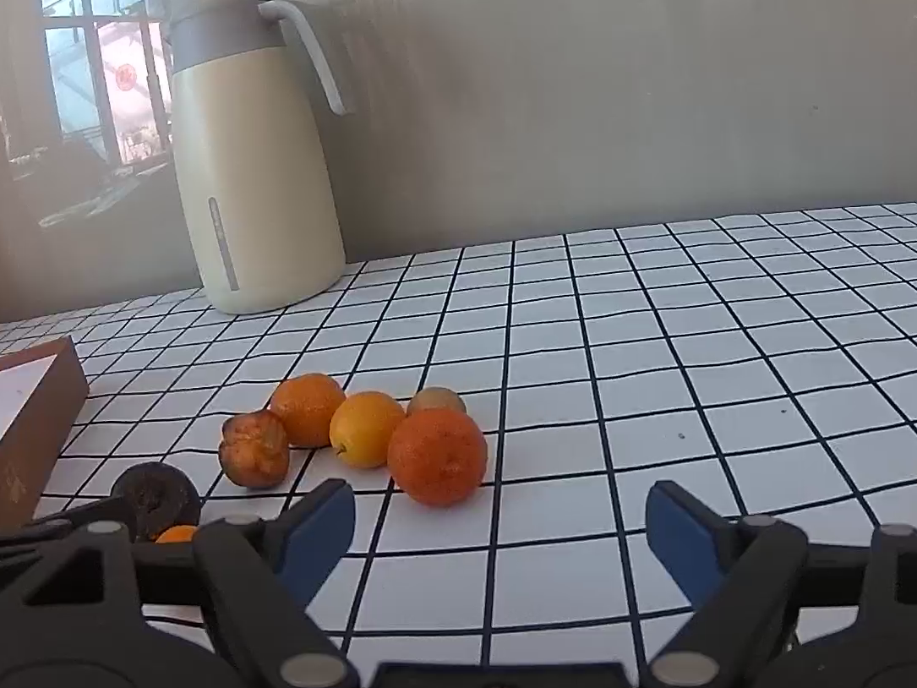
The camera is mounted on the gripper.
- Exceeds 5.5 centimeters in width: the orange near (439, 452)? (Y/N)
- N
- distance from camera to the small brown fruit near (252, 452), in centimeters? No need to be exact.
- 26 centimeters
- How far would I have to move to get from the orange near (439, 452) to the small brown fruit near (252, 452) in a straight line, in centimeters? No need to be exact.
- 9 centimeters
